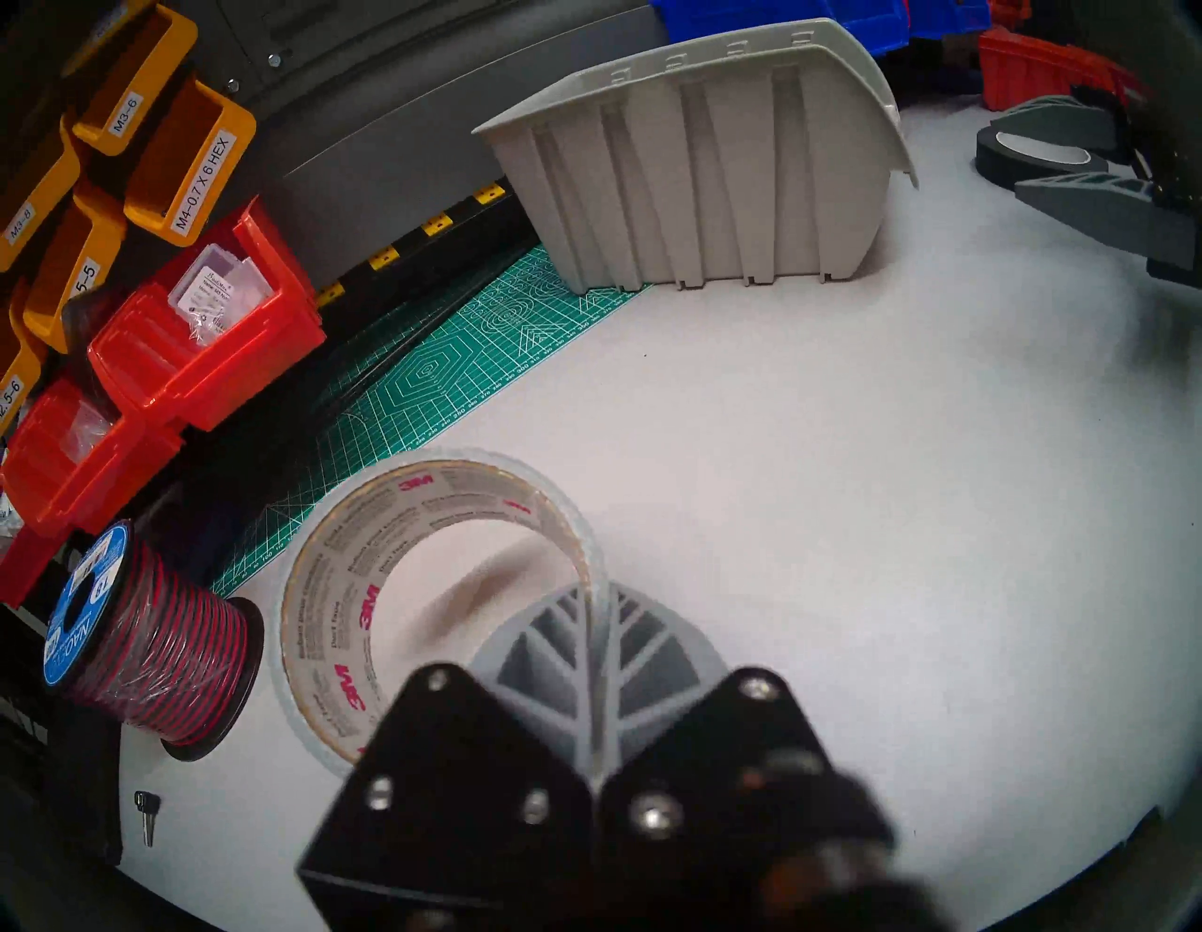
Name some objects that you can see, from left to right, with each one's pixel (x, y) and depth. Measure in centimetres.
1. red plastic bin: [166, 336], 21.5 cm
2. clear plastic bag: [219, 289], 23.4 cm
3. green cutting mat: [527, 313], 34.2 cm
4. gray plastic bin: [757, 155], 20.7 cm

